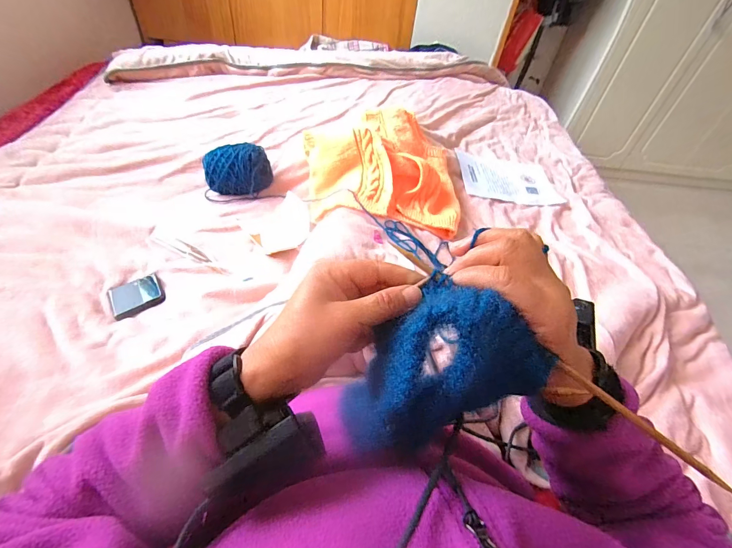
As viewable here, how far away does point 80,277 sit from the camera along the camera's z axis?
2.207 feet

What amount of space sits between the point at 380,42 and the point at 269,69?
1.908 ft

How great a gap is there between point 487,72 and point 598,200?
0.85 metres

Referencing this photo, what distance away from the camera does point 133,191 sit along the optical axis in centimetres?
85.4

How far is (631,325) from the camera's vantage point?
0.65 metres

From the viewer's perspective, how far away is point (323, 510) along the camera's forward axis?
216mm

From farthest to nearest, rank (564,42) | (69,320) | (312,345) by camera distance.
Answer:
(564,42), (69,320), (312,345)

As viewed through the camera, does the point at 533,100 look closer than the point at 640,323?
No

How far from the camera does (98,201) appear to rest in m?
0.80

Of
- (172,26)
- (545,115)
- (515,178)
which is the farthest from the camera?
(172,26)

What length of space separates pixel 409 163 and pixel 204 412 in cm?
74.6

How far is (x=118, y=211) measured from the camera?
0.78m

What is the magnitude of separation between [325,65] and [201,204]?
0.88m

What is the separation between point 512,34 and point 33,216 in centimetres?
194.9

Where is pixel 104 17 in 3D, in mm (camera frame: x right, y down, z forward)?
(-1033, -1015, 1423)

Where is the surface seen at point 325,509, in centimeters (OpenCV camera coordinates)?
(-2.4, 14.2, 21.6)

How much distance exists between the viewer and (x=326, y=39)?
5.297 feet

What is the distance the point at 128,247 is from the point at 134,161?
32.6 centimetres

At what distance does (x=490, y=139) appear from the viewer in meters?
1.18

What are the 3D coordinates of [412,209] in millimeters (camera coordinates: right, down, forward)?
(110, -153, 854)

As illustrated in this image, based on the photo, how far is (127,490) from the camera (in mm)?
226

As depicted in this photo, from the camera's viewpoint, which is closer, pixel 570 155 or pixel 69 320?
pixel 69 320

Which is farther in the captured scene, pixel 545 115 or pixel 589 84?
pixel 589 84
